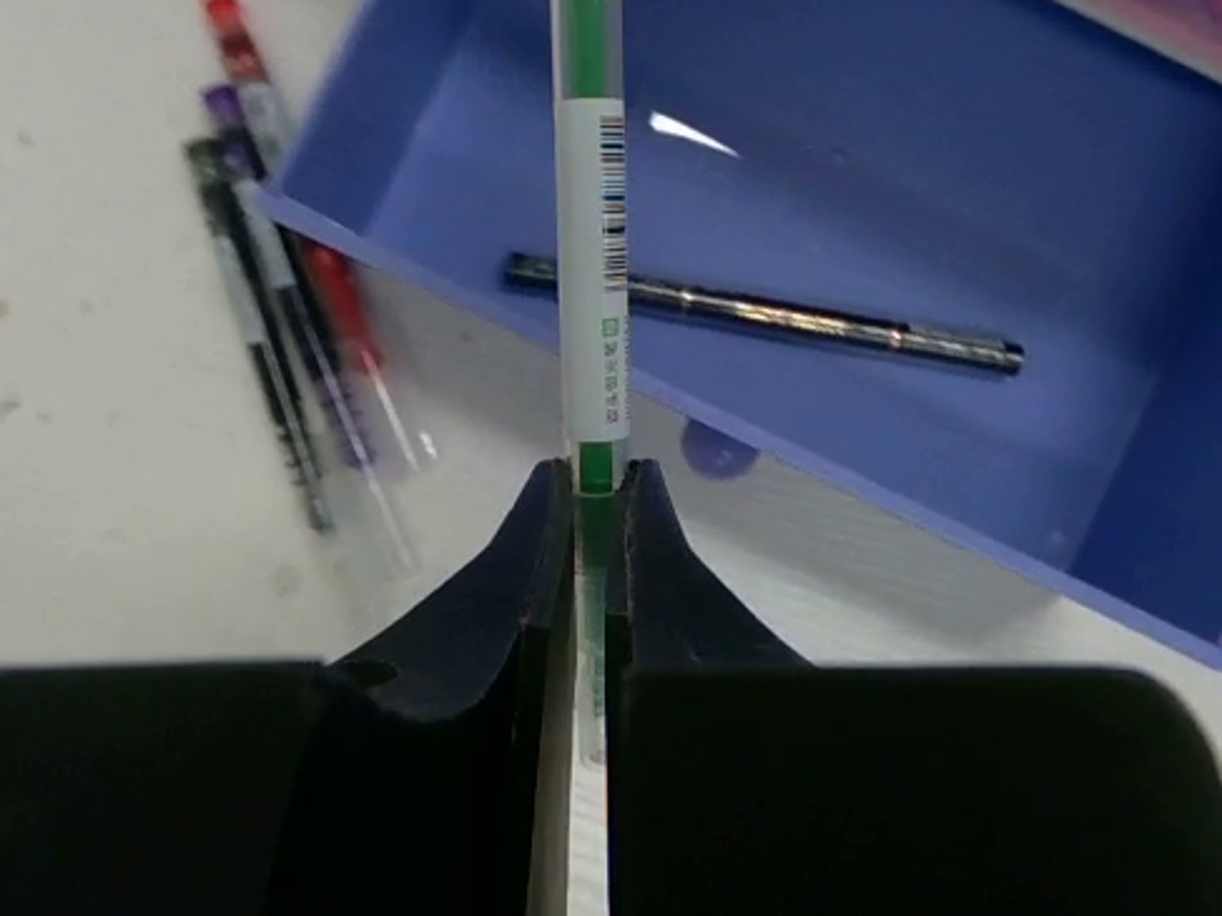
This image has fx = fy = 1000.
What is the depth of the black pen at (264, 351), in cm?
27.0
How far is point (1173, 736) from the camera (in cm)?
3.2
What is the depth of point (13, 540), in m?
0.27
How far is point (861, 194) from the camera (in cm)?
27.6
